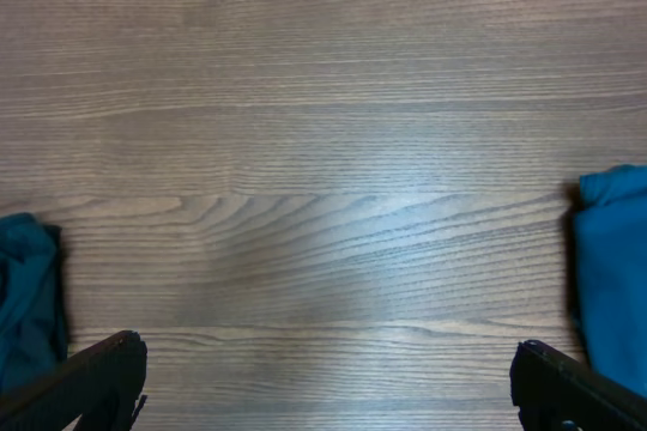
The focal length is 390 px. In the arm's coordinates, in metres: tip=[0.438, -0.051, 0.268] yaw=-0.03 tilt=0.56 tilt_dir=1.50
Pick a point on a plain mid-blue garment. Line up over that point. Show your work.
Plain mid-blue garment: at (644, 226)
Where the gripper would land: (322, 281)
Error right in the image ≈ 0.290 m
Error up in the image ≈ 0.054 m
Image right, in the arm's axes = (cos(yaw), sin(yaw)) = (cos(-0.03), sin(-0.03)) = (1.000, -0.030)
Image up, in the arm's axes = (-sin(yaw), cos(yaw)) = (0.030, 1.000)
Move = error right × image right + error up × image up = 0.290 × (1.000, -0.030) + 0.054 × (0.030, 1.000) = (0.292, 0.045) m
Target = tip + move = (0.438, -0.051) + (0.292, 0.045) = (0.730, -0.006) m
Length of the move = √(0.292² + 0.045²) = 0.295 m
Lined up before moving (within 0.02 m)? 0.295 ≥ 0.02, so no
